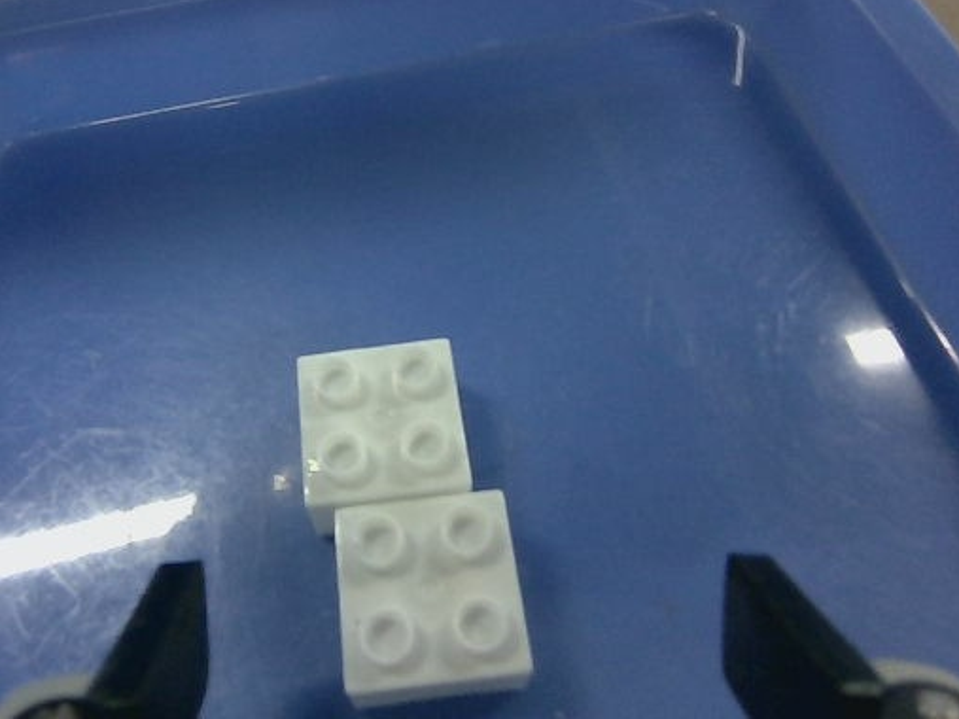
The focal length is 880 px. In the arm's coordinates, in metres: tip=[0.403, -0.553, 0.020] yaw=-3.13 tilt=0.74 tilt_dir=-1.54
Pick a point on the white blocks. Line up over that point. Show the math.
White blocks: at (409, 521)
Where the gripper would land: (460, 581)
Offset right in the picture ≈ -0.009 m
Offset up in the picture ≈ 0.010 m
Picture right, in the arm's axes = (cos(yaw), sin(yaw)) = (cos(-3.13), sin(-3.13)) = (-1.000, -0.012)
Picture up, in the arm's axes = (-sin(yaw), cos(yaw)) = (0.012, -1.000)
Move = offset right · picture right + offset up · picture up = -0.009 · (-1.000, -0.012) + 0.010 · (0.012, -1.000) = (0.009, -0.010) m
Target = tip + move = (0.403, -0.553) + (0.009, -0.010) = (0.412, -0.563) m
Distance to move = √(0.009² + (-0.010)²) = 0.013 m
Lined up before the move (within 0.02 m)? 0.013 < 0.02, so yes
